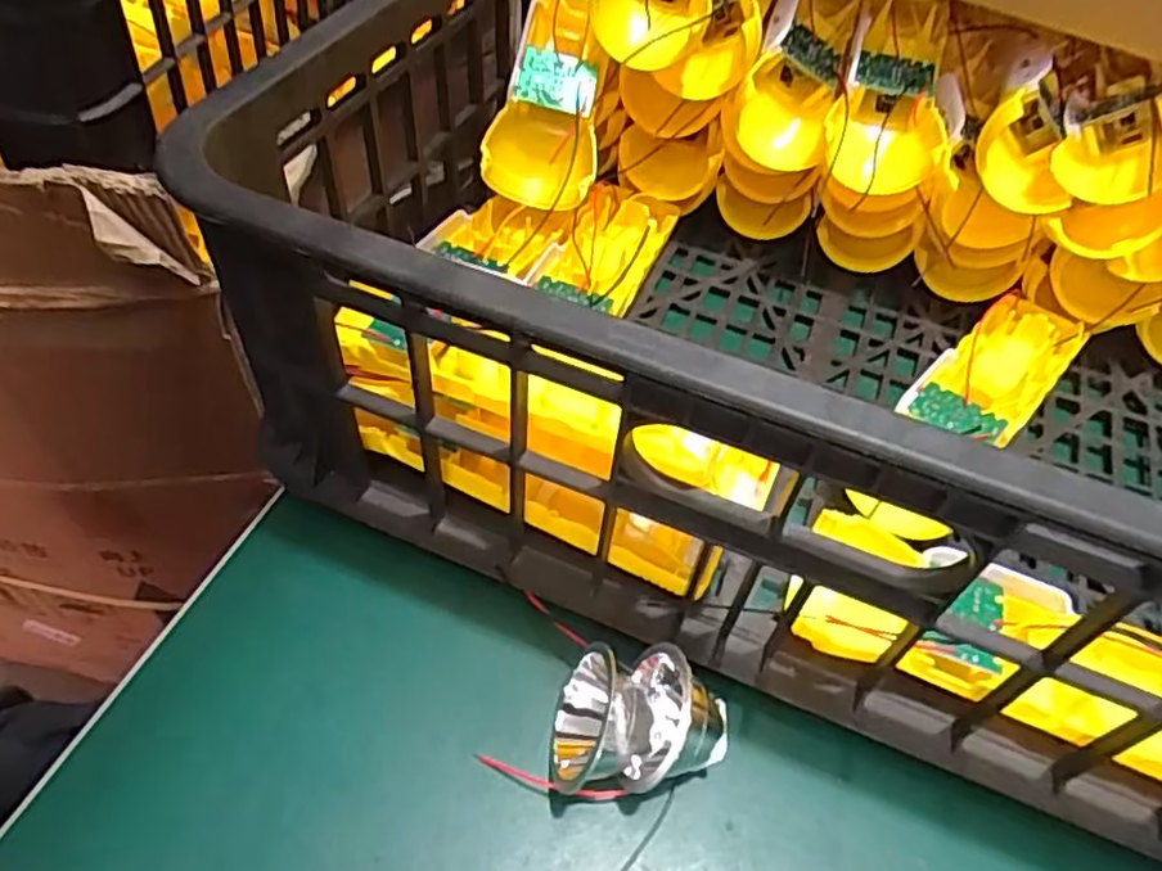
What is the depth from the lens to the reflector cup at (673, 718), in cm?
25.7
